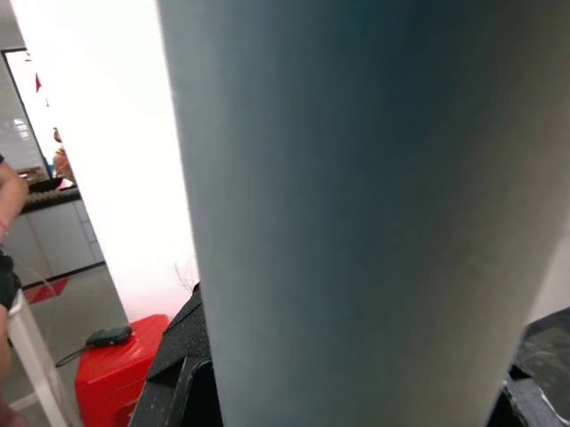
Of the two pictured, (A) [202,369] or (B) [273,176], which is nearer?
(B) [273,176]

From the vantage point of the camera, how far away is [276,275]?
0.048m

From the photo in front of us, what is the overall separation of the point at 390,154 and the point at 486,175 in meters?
0.012

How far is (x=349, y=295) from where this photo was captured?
4.7 cm

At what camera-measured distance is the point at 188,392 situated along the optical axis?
62 mm

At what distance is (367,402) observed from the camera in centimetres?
5.6

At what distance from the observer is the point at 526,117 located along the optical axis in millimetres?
39

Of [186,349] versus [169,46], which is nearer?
[169,46]

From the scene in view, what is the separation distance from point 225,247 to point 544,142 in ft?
0.135

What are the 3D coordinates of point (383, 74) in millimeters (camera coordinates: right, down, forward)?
(10, -14, 37)

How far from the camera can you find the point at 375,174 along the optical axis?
0.133 ft

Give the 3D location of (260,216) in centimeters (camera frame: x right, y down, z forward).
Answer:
(-0.3, 0.1, 4.6)

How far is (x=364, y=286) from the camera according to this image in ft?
0.152

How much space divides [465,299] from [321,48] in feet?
0.121

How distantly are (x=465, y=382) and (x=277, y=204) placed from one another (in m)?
0.042

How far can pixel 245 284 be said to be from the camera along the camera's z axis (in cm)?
5.1

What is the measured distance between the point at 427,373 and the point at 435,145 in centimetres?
3.5

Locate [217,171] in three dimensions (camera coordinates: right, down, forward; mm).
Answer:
(-9, -5, 46)

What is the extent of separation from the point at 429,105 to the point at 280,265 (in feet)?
0.086

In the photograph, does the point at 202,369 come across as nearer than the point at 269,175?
No

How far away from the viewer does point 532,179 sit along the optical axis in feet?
0.139
